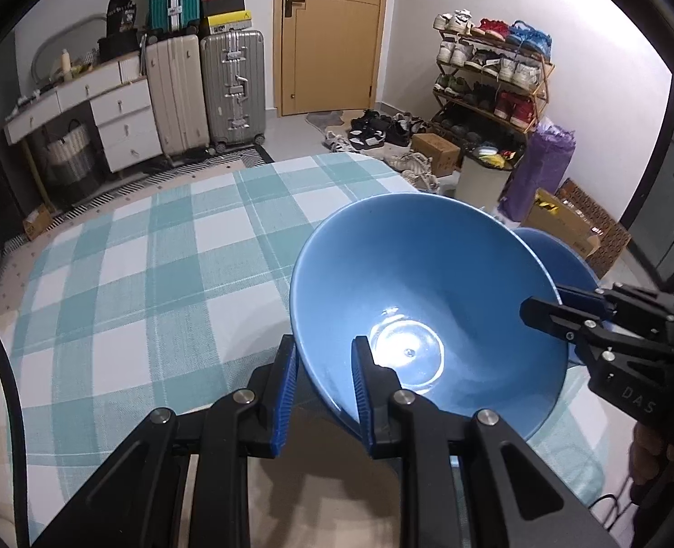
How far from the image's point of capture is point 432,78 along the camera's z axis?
2266mm

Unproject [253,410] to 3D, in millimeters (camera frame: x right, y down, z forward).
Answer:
(-23, 39, 69)

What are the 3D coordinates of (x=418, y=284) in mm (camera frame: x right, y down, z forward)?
(63, 8, 207)

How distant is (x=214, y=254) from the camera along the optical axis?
0.415 meters

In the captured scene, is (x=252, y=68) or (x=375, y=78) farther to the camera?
(x=375, y=78)

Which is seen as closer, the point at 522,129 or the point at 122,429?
the point at 122,429

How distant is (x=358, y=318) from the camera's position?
189 millimetres

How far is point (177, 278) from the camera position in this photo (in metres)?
0.375

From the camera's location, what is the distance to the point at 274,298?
1.217ft

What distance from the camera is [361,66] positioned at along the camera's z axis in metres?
2.679

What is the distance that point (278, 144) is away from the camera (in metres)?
2.095

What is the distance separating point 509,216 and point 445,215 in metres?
1.925

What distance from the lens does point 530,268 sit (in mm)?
167

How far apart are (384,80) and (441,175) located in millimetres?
2087

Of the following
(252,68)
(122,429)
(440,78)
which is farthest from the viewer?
(440,78)

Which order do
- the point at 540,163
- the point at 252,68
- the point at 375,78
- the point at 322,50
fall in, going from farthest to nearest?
the point at 375,78
the point at 322,50
the point at 252,68
the point at 540,163

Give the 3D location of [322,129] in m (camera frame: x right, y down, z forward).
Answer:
(-0.127, -1.381, 2.396)

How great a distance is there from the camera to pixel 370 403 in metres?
0.074

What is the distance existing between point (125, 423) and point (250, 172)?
1.850 ft

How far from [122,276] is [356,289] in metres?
0.408

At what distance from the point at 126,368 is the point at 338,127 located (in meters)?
2.700

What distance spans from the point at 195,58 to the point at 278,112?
1477 mm
